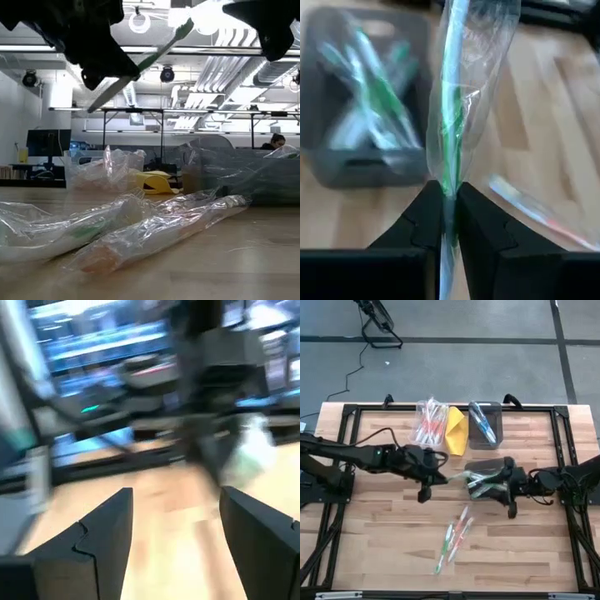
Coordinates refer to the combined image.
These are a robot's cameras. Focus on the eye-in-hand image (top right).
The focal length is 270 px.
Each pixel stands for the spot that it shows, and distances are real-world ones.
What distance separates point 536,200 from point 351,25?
29.6 centimetres

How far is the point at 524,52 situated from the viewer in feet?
1.61

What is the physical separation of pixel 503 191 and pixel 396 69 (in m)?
0.19

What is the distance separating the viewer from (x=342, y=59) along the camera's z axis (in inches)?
11.71

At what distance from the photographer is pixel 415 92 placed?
35.3 centimetres

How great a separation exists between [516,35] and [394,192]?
0.39 meters

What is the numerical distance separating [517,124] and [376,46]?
210 mm

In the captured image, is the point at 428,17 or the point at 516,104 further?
the point at 428,17

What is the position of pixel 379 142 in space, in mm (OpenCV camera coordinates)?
(-62, -6, 233)

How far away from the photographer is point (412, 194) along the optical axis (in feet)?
0.93

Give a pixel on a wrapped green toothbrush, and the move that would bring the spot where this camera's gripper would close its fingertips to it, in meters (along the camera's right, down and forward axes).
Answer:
(449,125), offset (0.000, -0.029, -0.010)

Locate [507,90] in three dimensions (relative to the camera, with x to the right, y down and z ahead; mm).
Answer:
(85, -90, 418)

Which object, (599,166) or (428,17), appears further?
(428,17)

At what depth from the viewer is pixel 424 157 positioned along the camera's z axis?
0.770 ft

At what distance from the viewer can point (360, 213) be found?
0.26m

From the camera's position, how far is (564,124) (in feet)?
1.33

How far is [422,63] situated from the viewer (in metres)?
0.35

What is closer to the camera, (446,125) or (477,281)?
(477,281)
